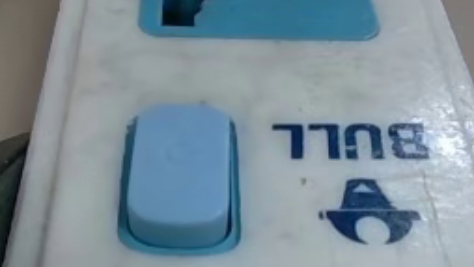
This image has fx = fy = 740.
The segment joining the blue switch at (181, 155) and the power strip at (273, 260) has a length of 0.6 in.
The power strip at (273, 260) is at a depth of 3.0 in.
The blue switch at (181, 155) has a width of 0.5 in.
